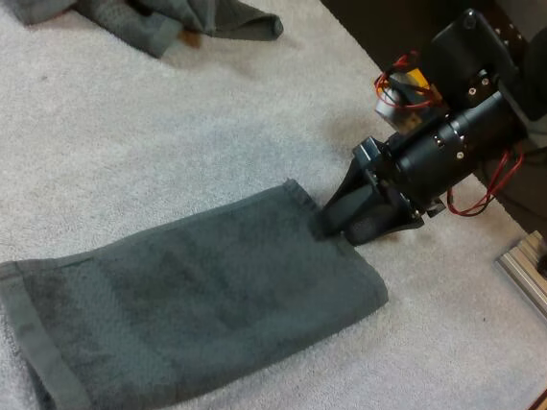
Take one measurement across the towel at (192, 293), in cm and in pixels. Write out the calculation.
True span ≈ 25.0 cm
Edges: (26, 359), (325, 241)
Apparent span = √((325 − 26)² + (359 − 241)²) = 321 px
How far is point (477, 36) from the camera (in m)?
0.442
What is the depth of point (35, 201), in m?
0.418
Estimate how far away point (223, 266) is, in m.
0.457
